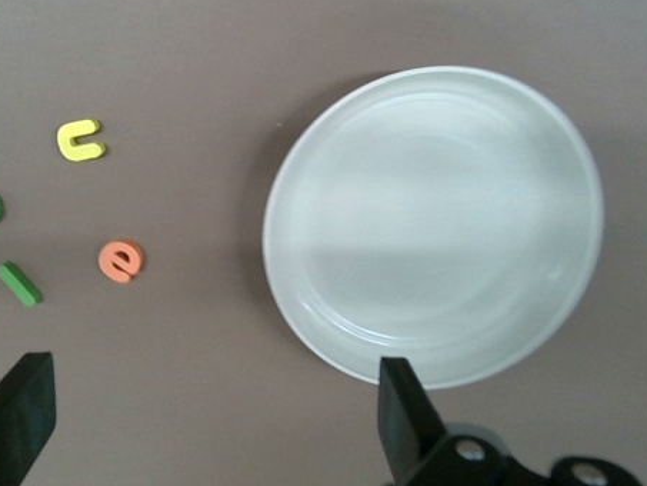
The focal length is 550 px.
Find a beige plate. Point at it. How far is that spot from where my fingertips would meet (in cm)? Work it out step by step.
Where the fingertips would meet: at (221, 369), depth ≈ 16.4 cm
Beige plate: at (433, 225), depth ≈ 34.2 cm
Ahead = object depth − fingertip depth = 34.2 − 16.4 = 17.8 cm
Right of the fingertips ≈ 11.9 cm
Down from the fingertips ≈ -2.4 cm
Straight-line distance = √(ahead² + right² + down²) = √(17.8² + 11.9² + (-2.4)²) = 21.5 cm
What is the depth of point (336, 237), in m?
0.34
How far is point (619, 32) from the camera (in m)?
0.32
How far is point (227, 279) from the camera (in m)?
0.35
